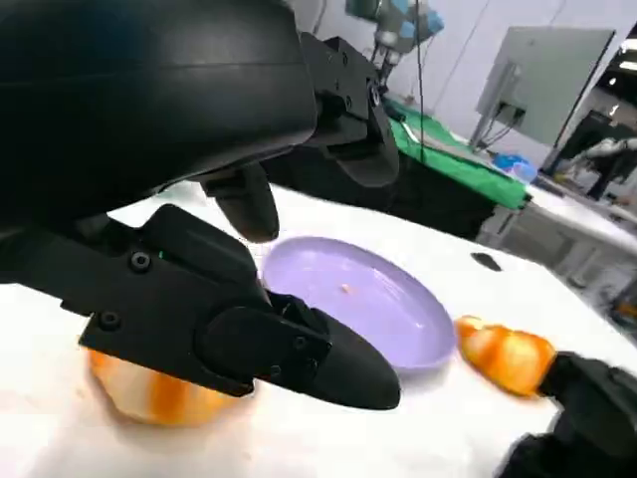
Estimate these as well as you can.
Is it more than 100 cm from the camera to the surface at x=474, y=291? No
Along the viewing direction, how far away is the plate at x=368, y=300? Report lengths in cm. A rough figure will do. Around 42 cm
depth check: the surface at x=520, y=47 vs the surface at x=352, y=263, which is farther The surface at x=520, y=47
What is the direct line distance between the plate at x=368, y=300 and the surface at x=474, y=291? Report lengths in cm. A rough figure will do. Around 22 cm
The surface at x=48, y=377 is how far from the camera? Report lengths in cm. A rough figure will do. Around 22 cm
